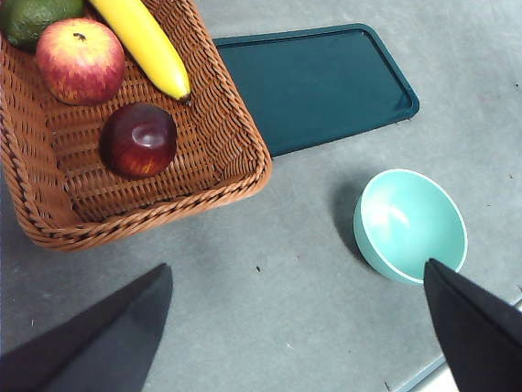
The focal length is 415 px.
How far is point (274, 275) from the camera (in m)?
0.393
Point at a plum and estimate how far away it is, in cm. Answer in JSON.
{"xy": [137, 140], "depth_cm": 33.3}
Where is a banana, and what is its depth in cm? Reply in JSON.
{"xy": [124, 17], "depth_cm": 39.3}
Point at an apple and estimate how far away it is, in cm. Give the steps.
Position in the image: (82, 59)
Endpoints: (45, 80), (120, 42)
Apparent size = √((120 - 45)² + (80 - 42)²) = 84 px
Real size ≈ 6.9 cm
Distance = focal length · real size / apparent size = 415 · 6.9 / 84 = 34.1 cm
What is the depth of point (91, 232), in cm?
29.3
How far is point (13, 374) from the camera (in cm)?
7.0
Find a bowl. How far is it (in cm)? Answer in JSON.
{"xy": [412, 224], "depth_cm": 46.8}
